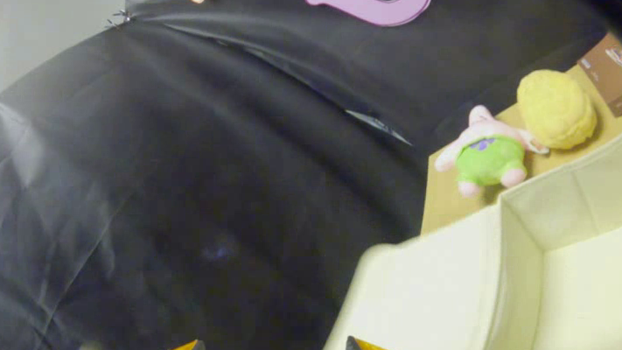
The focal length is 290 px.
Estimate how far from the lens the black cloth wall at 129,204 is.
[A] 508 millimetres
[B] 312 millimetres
A
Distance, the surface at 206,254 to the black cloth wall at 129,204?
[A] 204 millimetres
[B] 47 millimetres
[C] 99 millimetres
A
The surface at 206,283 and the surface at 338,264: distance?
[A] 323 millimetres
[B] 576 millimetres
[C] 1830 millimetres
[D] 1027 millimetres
A
